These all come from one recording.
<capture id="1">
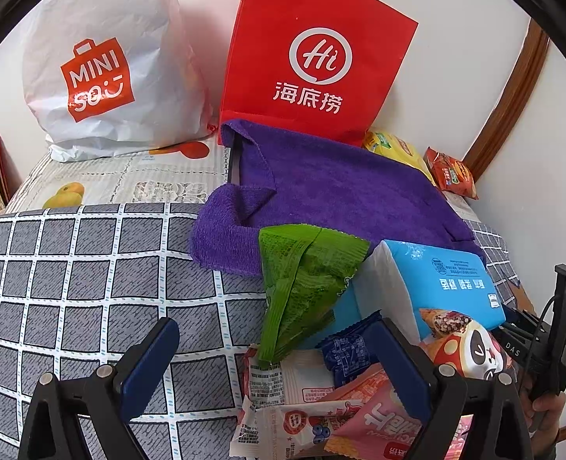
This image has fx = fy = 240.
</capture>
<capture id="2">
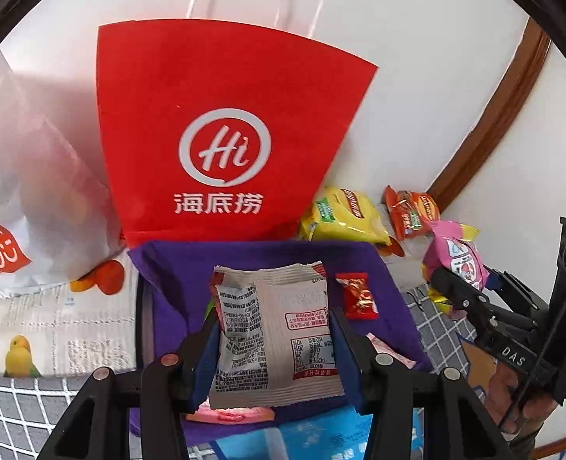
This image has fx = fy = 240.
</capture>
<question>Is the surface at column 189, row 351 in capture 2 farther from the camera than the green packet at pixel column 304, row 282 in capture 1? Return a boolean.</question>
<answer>false</answer>
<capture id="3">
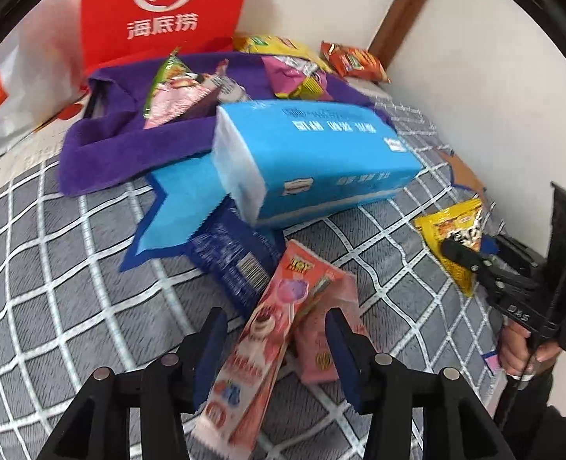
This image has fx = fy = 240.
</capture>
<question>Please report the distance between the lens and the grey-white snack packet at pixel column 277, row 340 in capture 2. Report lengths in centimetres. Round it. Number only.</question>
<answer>10</answer>
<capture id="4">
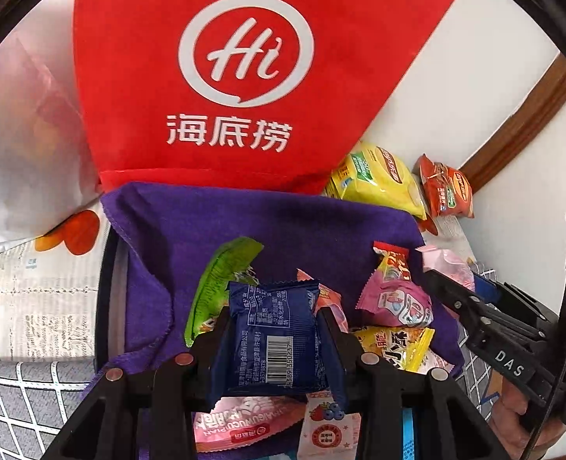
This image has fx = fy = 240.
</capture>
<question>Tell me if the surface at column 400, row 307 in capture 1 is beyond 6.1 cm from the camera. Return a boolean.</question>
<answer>true</answer>
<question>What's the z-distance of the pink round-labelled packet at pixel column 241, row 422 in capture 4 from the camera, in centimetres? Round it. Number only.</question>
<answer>11</answer>
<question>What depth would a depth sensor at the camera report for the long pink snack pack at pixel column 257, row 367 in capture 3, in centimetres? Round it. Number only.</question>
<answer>10</answer>
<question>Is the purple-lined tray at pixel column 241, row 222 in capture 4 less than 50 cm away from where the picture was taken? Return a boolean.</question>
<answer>true</answer>
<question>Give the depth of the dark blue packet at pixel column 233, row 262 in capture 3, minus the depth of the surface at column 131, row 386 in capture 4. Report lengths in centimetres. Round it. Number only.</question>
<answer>8</answer>
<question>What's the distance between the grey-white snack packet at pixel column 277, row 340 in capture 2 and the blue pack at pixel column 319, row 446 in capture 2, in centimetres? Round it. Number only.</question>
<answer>14</answer>
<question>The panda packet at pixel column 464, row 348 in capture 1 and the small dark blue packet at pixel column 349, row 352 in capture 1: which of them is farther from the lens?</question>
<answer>small dark blue packet</answer>
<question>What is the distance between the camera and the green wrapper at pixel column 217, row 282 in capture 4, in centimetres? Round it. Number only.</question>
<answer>15</answer>
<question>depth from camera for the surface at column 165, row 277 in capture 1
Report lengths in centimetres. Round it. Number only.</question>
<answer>16</answer>
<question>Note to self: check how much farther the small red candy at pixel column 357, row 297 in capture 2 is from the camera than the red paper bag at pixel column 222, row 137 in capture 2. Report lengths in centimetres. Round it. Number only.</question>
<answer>11</answer>
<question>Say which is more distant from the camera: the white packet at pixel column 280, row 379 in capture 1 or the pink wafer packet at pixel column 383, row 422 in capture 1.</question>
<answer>white packet</answer>
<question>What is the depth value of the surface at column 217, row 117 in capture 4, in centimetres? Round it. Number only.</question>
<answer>16</answer>
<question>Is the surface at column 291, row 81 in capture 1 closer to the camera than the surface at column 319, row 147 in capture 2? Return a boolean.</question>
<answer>false</answer>
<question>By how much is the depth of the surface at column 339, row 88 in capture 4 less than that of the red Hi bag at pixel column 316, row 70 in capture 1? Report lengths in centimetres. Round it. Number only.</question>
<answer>11</answer>
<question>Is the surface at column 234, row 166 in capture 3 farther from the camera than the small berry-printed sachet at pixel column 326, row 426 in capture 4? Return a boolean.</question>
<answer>true</answer>
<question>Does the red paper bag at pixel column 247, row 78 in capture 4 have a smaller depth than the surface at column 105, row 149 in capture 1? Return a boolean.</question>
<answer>true</answer>
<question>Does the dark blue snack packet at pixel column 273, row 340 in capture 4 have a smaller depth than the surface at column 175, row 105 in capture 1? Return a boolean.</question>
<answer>true</answer>
